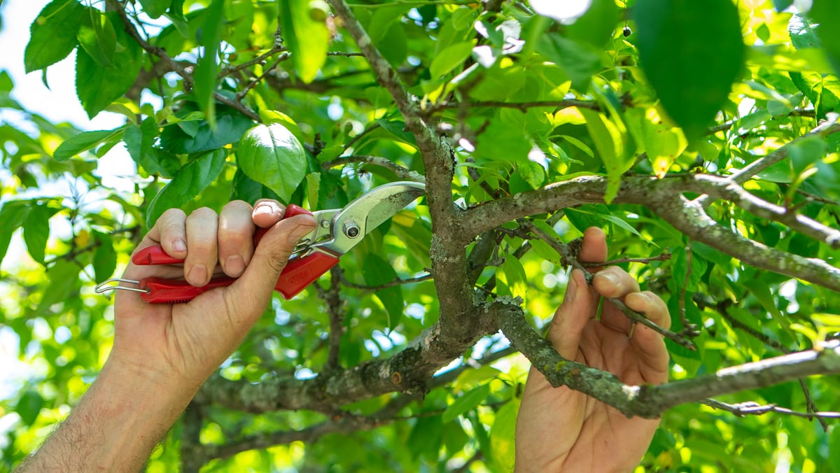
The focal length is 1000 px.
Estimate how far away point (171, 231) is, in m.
0.591
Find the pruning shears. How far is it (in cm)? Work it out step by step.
Location: (302, 257)
Opposite edges: (98, 292), (423, 192)
Size in pixels = sqrt((423 - 98)^2 + (292 - 192)^2) = 340 px
Actual size ≈ 21.1 cm
Distance = focal length * actual size / size in pixels = 1000 * 21.1 / 340 = 62.1 cm
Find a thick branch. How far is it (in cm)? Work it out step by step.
Location: (356, 377)
Opposite edges: (197, 402), (495, 329)
Size in pixels = sqrt((495 - 197)^2 + (402 - 329)^2) = 307 px
Actual size ≈ 23.8 cm
Distance = focal length * actual size / size in pixels = 1000 * 23.8 / 307 = 77.5 cm
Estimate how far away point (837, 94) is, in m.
0.597
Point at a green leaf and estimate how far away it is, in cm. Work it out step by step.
Location: (106, 78)
Opposite edges: (84, 108), (131, 38)
Size in pixels = sqrt((131 - 84)^2 + (108 - 38)^2) = 84 px
Actual size ≈ 5.7 cm
Distance = focal length * actual size / size in pixels = 1000 * 5.7 / 84 = 67.9 cm
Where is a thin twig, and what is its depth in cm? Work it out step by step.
Location: (614, 301)
Opposite edges: (518, 220), (694, 350)
Size in pixels = sqrt((694 - 518)^2 + (350 - 220)^2) = 219 px
Actual size ≈ 12.2 cm
Distance = focal length * actual size / size in pixels = 1000 * 12.2 / 219 = 55.7 cm
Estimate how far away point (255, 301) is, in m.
0.622
